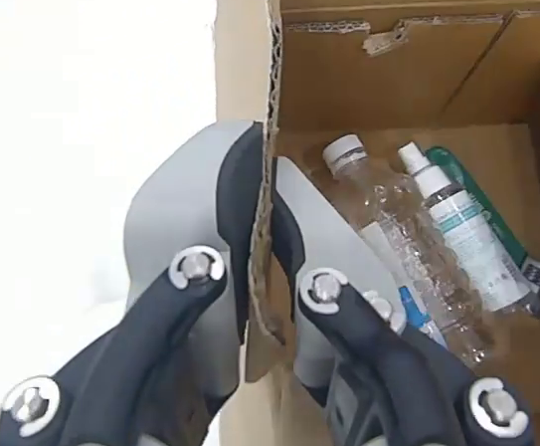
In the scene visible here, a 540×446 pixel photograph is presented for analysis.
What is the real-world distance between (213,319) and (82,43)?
1.511 ft

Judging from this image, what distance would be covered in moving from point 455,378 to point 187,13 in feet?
1.493

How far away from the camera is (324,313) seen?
0.090m

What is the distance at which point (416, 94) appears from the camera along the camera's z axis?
31.5 cm

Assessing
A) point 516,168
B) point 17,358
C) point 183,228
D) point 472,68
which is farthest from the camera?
point 17,358

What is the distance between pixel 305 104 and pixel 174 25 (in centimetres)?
20.9

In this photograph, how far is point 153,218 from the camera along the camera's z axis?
4.11 inches

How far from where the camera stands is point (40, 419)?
2.81 inches

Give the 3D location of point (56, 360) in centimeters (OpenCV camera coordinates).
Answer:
(-18.0, 11.6, 41.1)

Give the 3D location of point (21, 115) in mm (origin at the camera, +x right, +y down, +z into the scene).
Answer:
(-248, -105, 458)

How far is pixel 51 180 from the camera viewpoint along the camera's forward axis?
44.1cm

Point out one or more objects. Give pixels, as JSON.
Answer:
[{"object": "green tube", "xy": [482, 204]}]

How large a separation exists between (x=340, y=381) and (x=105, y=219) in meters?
0.376

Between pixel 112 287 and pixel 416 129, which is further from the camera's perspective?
pixel 112 287

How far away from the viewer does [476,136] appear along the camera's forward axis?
35.9 cm

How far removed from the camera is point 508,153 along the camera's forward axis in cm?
35.3

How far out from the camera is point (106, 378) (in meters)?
0.074

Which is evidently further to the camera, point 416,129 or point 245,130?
point 416,129
